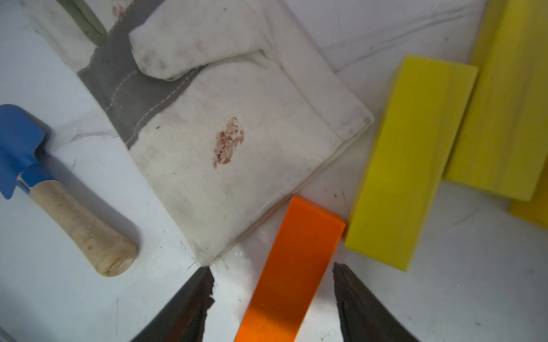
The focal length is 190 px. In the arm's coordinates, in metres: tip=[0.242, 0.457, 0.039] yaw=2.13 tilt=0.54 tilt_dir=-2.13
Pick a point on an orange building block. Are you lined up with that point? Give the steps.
Orange building block: pixel (293, 266)
Where the gripper would land: (276, 268)
Offset right in the picture ≈ 0.009 m
Offset up in the picture ≈ 0.001 m
Picture right, in the arm's axes = (cos(yaw), sin(yaw)) = (cos(2.13), sin(2.13)) = (-0.531, 0.848)
Picture up, in the arm's axes = (-sin(yaw), cos(yaw)) = (-0.848, -0.531)
Move = offset right * picture right + offset up * picture up = 0.009 * (-0.531, 0.848) + 0.001 * (-0.848, -0.531) = (-0.006, 0.007) m
Goal = tip + move = (0.242, 0.457) + (-0.006, 0.007) = (0.236, 0.464) m
Distance to move = sqrt((-0.006)^2 + 0.007^2) = 0.009 m
Lined up (within 0.02 m)? 0.009 < 0.02, so yes
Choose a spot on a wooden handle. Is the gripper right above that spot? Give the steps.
Wooden handle: pixel (80, 228)
Where the gripper would land: (276, 268)
Offset right in the picture ≈ -0.141 m
Offset up in the picture ≈ 0.010 m
Picture right, in the arm's axes = (cos(yaw), sin(yaw)) = (cos(2.13), sin(2.13)) = (-0.531, 0.848)
Picture up, in the arm's axes = (-sin(yaw), cos(yaw)) = (-0.848, -0.531)
Move = offset right * picture right + offset up * picture up = -0.141 * (-0.531, 0.848) + 0.010 * (-0.848, -0.531) = (0.066, -0.125) m
Goal = tip + move = (0.242, 0.457) + (0.066, -0.125) = (0.308, 0.332) m
Distance to move = sqrt(0.066^2 + (-0.125)^2) = 0.141 m
Lined up (within 0.02 m)? 0.141 >= 0.02, so no
